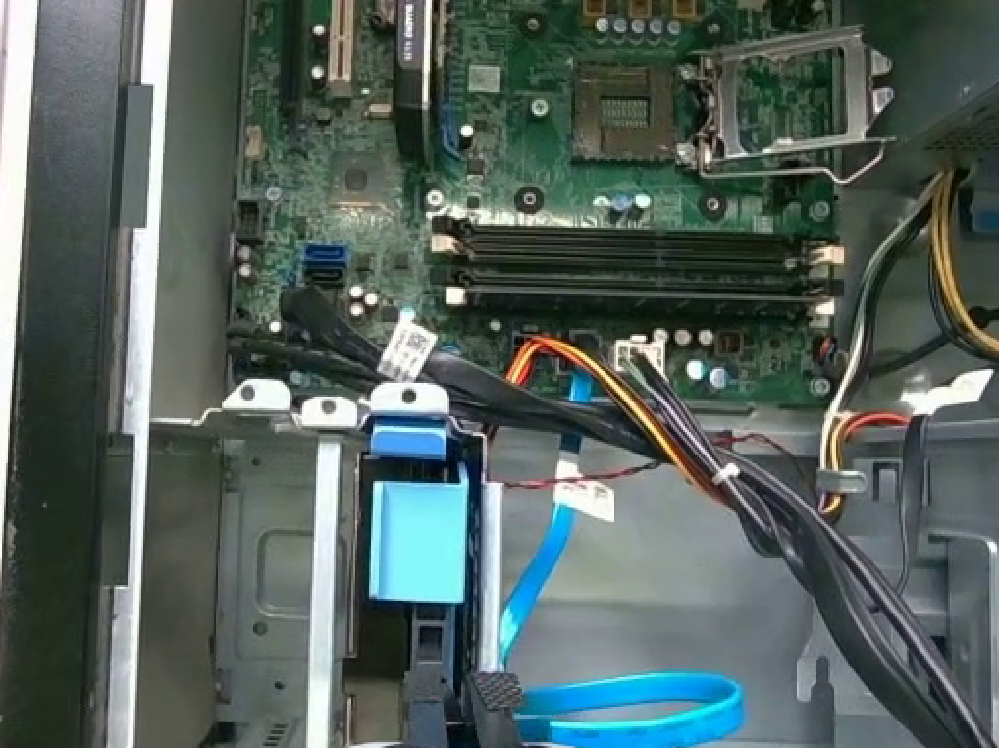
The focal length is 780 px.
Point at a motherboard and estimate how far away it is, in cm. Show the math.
Pixel: (477, 106)
Opposite edges: (240, 168), (813, 168)
Size in the image = 813 - 240 = 573 px
True size ~ 22.7 cm
Depth = focal length * true size / size in the image = 780 * 22.7 / 573 = 30.9 cm
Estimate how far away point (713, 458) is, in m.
0.254
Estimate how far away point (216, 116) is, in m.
0.286
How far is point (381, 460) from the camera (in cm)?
17.4
